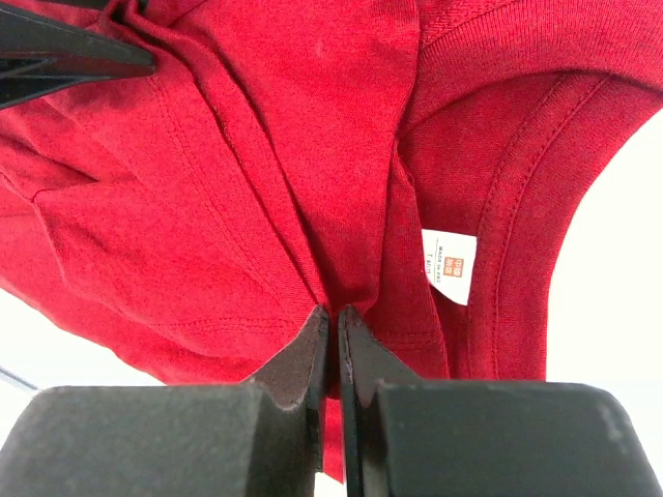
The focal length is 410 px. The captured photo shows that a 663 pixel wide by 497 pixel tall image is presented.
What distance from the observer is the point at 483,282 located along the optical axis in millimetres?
139

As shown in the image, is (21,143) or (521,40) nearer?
(521,40)

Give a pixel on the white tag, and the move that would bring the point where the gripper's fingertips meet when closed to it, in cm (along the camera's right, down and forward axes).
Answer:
(448, 264), offset (4.3, -1.9, -0.4)

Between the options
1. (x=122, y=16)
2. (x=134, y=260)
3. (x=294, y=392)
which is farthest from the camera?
(x=134, y=260)

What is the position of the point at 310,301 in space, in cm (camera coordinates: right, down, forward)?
(-0.8, 1.9, 15.9)

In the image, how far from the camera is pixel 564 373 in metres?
0.14

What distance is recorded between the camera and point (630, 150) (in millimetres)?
114

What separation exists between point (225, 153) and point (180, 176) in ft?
0.08

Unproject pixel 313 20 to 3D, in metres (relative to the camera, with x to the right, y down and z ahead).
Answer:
(-0.006, -0.078, 0.137)

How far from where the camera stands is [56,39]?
133mm

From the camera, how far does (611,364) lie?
13.6 cm

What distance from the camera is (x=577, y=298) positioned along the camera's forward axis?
134 millimetres

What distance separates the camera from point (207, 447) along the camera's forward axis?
3.3 cm

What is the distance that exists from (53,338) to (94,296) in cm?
15.3

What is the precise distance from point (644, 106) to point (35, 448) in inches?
5.38

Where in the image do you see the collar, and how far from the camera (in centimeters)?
[519,176], 12.3 centimeters

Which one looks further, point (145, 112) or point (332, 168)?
point (145, 112)

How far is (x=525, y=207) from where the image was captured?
0.12 m

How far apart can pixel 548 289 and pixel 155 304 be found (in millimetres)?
167
